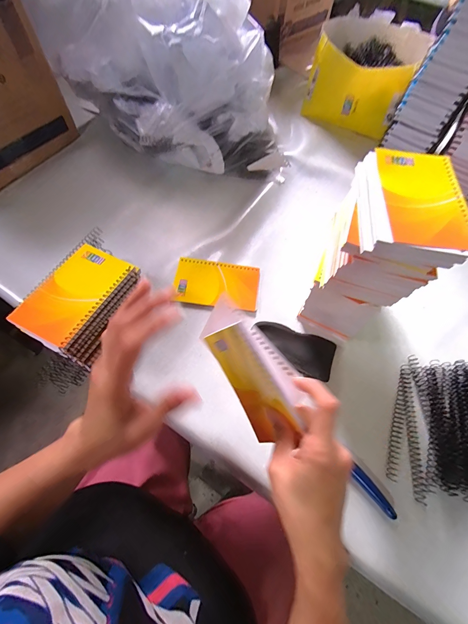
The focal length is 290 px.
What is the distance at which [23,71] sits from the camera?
460mm

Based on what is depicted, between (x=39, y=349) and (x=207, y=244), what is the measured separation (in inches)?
41.59

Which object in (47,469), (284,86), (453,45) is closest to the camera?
(47,469)

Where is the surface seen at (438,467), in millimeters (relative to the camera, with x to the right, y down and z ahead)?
(239, 182, 337)

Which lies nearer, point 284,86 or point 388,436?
point 388,436

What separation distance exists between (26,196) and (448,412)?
77.2cm

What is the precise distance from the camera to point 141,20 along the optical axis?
440 millimetres

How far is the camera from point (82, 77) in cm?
55.2

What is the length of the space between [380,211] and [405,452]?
11.18 inches

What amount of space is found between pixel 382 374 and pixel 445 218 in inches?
8.46

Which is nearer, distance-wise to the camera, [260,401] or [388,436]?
[260,401]

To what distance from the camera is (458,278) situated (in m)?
0.497

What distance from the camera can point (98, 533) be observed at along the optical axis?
0.344 m

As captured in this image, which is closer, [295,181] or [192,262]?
[192,262]

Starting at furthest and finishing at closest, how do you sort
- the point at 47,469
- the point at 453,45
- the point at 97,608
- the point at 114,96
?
the point at 114,96 → the point at 453,45 → the point at 47,469 → the point at 97,608

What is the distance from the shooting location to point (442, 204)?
27.9 centimetres

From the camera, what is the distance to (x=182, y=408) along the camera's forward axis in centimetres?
22.1

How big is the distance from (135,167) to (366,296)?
51.3cm

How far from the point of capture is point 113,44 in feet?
1.671

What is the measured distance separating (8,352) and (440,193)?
139.7 cm

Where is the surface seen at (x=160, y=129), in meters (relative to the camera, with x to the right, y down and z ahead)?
(-0.131, -0.323, 0.511)

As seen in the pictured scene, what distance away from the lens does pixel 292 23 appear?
31.16 inches

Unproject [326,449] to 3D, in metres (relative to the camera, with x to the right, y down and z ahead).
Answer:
(0.072, 0.107, 0.225)
